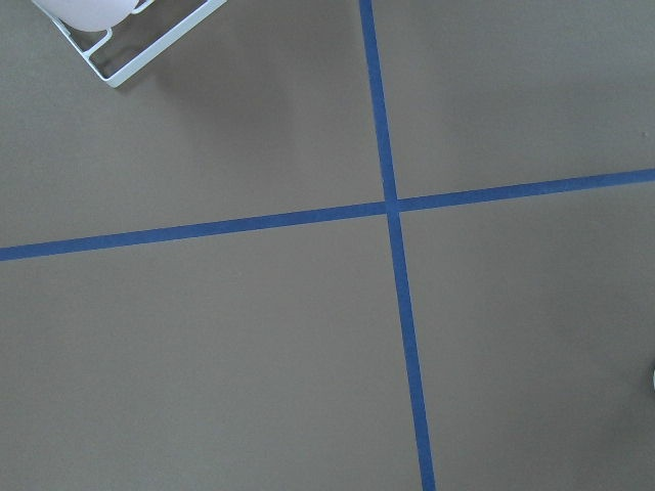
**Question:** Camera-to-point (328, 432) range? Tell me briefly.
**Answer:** By my estimate, point (328, 432) is 365 mm from the camera.

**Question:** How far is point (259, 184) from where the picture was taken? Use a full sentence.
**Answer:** Seen from the camera, point (259, 184) lies at a depth of 372 mm.

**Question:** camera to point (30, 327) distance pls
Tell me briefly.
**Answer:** Point (30, 327) sits 367 mm from the camera.

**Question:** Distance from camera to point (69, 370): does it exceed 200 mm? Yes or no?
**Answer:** yes

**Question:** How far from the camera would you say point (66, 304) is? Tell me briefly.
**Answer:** The distance between the lens and point (66, 304) is 368 mm.

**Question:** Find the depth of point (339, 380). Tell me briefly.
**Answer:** From the lens, point (339, 380) is about 366 mm away.

